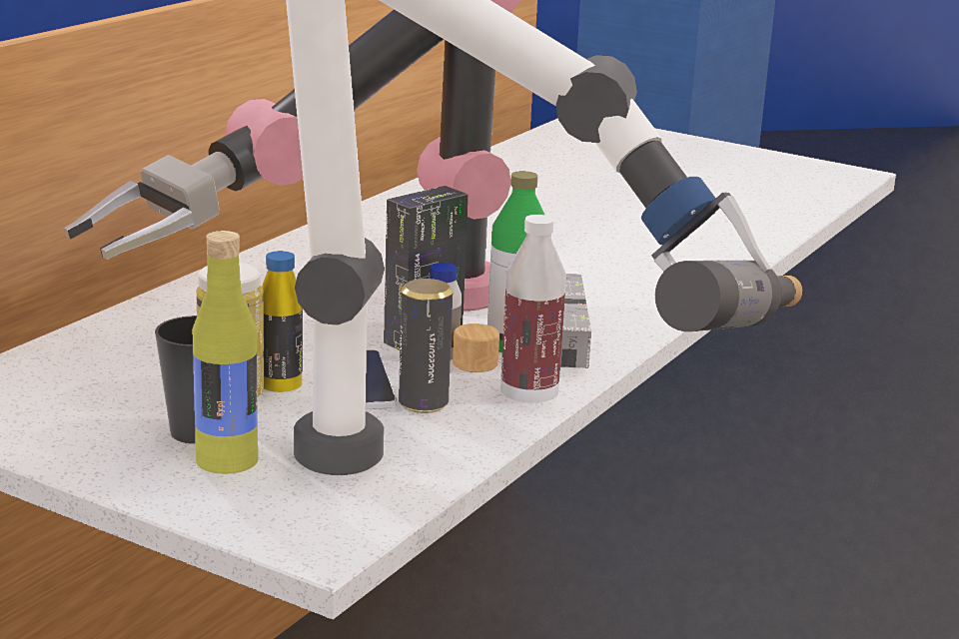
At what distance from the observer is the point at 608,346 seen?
6.145 feet

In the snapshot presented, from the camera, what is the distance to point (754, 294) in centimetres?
139.2

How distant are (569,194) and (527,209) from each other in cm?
63.3

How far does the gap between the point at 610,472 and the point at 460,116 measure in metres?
1.409

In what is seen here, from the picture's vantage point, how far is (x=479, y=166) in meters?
1.898

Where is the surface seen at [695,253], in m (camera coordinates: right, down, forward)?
(0.295, -0.091, 2.191)

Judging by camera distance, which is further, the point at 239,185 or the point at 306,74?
the point at 239,185

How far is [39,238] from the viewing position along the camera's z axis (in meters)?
1.918

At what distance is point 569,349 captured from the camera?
1.804m

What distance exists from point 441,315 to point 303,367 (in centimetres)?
21.5

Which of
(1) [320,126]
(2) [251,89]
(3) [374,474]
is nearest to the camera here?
(1) [320,126]

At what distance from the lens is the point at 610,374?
5.900 feet

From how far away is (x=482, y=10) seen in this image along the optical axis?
4.719 feet

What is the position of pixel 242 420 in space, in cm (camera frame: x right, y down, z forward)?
(-22.5, 9.6, 152.8)

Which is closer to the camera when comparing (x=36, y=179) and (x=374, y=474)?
(x=374, y=474)

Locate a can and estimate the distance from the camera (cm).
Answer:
[425, 345], 165.3 cm

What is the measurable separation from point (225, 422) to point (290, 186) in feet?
2.828

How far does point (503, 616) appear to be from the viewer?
2.663 metres
